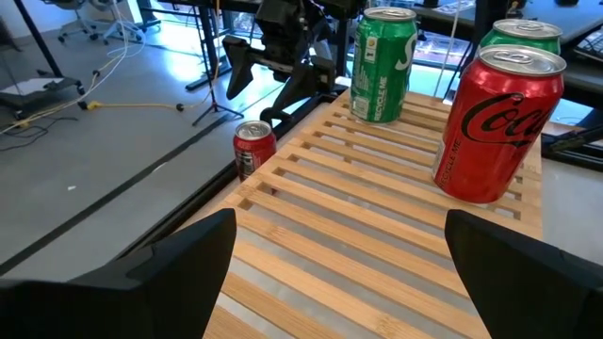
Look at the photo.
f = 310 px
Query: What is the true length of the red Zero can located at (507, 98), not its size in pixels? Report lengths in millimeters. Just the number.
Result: 125
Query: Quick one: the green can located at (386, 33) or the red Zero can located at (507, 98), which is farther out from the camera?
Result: green can
